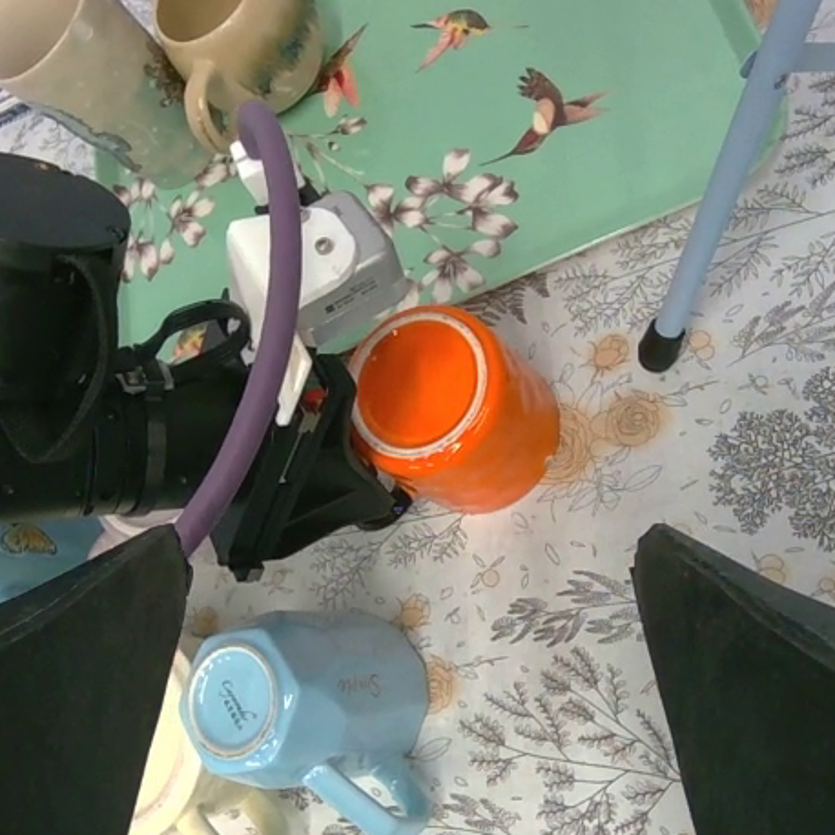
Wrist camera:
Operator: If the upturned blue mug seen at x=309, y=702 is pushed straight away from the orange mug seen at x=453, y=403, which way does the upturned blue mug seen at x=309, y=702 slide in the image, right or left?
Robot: Left
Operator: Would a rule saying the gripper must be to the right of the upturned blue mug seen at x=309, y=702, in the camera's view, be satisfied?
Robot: Yes
